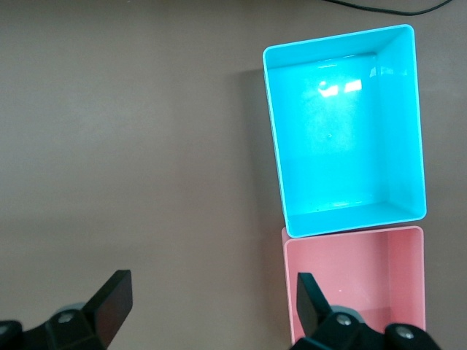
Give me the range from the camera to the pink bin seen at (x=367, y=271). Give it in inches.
23.3 inches
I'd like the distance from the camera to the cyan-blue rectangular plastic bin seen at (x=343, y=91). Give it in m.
0.556 metres
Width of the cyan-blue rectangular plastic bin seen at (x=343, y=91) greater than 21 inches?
no
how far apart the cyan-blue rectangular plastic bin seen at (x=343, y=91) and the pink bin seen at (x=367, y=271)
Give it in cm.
37.7 centimetres
